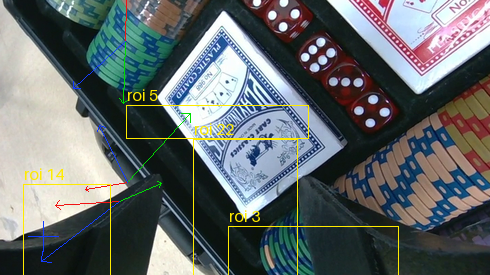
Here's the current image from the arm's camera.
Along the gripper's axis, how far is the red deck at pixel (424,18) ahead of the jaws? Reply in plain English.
The approach depth from the fingertips to the red deck at pixel (424,18) is about 2.9 cm.
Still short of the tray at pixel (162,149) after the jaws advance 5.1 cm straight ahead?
No
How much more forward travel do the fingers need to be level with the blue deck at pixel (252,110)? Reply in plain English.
Looking down the gripper's axis, the fingertips are behind the blue deck at pixel (252,110) by 3.4 cm.
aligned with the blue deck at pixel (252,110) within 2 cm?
No
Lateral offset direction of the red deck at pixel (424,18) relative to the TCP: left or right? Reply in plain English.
Relative to my fingers, the red deck at pixel (424,18) is on my right.
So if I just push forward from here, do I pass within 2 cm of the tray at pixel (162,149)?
No
